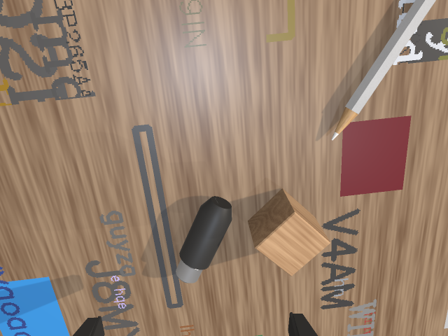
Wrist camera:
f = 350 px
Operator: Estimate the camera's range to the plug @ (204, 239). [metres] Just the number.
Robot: 0.181
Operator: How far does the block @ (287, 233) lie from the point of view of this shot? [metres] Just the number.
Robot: 0.172
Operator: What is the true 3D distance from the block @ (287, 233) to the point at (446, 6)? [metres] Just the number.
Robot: 0.132
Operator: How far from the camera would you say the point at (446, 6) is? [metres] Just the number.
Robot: 0.163
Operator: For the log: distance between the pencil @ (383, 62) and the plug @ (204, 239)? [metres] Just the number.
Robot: 0.123
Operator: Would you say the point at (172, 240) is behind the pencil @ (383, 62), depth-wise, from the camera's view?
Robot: Yes.
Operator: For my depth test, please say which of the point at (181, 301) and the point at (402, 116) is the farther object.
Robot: point at (181, 301)
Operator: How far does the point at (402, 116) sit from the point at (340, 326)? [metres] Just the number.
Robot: 0.146
